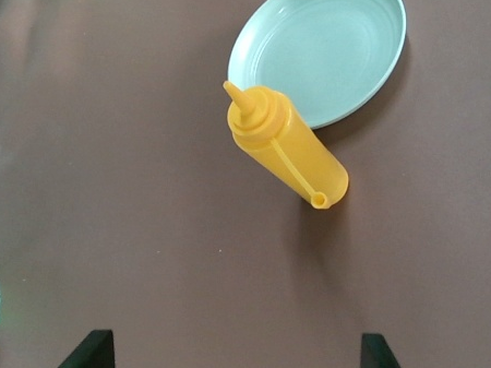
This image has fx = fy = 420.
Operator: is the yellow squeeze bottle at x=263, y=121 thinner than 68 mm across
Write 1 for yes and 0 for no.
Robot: 1
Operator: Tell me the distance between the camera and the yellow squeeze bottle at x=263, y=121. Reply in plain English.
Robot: I'd estimate 272 mm.
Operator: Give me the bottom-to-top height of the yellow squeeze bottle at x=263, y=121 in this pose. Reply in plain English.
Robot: I'd say 154 mm.
